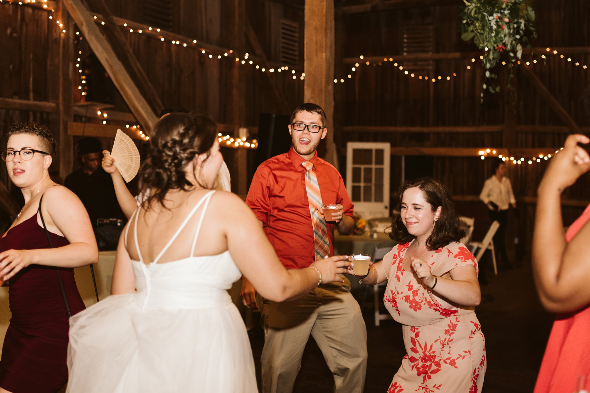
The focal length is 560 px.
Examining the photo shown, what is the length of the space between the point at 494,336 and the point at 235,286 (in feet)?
7.89

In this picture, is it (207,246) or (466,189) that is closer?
(207,246)

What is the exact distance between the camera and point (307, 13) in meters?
4.56

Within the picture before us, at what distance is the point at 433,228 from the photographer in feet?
7.83

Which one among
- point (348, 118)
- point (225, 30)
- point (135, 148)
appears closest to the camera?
point (135, 148)

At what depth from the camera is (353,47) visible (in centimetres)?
1162

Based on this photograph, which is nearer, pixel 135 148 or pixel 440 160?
pixel 135 148

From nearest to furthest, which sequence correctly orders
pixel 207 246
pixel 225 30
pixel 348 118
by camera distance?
pixel 207 246
pixel 225 30
pixel 348 118

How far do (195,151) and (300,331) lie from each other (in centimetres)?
151

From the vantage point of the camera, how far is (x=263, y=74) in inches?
399

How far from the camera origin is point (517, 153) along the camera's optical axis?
1012 centimetres

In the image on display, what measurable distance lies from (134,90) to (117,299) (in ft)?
16.0

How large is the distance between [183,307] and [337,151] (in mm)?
10019

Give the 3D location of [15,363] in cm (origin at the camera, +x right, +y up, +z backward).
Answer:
(-101, -60, -208)

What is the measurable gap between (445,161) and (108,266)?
8100mm

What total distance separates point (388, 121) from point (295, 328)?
30.0ft

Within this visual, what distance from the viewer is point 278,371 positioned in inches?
112

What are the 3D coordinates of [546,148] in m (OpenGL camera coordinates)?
(4.53, 0.87, -9.97)

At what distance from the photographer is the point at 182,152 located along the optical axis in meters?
1.59

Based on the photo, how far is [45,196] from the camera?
2183 millimetres

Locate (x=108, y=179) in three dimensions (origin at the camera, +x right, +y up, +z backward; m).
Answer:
(-1.70, 0.16, -5.20)

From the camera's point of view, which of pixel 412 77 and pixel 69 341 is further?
pixel 412 77

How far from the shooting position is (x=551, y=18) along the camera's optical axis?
1002cm
